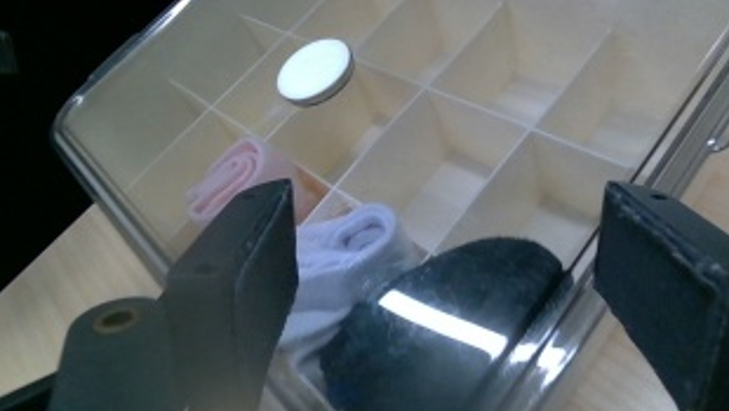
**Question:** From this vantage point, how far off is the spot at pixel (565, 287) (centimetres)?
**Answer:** 12.8 centimetres.

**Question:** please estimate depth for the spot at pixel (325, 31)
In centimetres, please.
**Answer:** 31.6 centimetres.

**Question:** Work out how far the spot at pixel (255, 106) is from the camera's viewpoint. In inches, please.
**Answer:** 12.1 inches.

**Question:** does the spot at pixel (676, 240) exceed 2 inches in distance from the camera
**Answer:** Yes.

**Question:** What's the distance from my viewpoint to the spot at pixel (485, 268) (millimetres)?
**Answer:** 140 millimetres.

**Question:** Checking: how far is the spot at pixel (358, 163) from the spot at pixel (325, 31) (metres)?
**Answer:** 0.132 metres.

